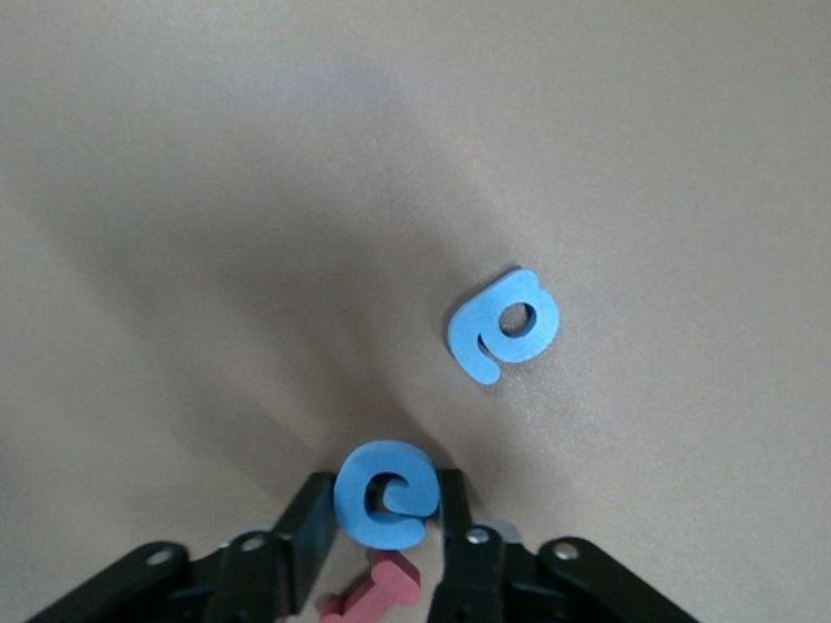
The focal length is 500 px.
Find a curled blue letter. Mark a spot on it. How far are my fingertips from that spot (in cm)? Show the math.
Where the fingertips would meet: pixel (385, 496), depth ~ 16.4 cm
Curled blue letter: pixel (386, 496), depth ~ 14.9 cm
Forward = object depth - fingertip depth = 14.9 - 16.4 = -1.5 cm
Right of the fingertips ~ 0.1 cm
Down from the fingertips ~ -0.6 cm
Straight-line distance = sqrt(forward**2 + right**2 + down**2) = sqrt((-1.5)**2 + 0.1**2 + (-0.6)**2) = 1.6 cm
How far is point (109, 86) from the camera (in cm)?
14.1
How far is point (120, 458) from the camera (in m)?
0.15
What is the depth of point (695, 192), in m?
0.15
